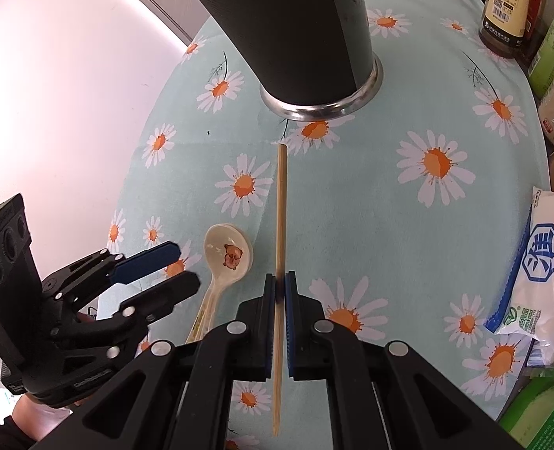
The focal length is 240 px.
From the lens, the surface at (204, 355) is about 0.064 metres away.
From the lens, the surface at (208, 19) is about 0.309 metres away.
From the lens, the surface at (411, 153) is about 0.152 metres away.
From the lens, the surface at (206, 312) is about 0.182 metres away.
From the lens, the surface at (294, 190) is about 0.182 metres away.
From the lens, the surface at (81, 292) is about 0.131 metres away.
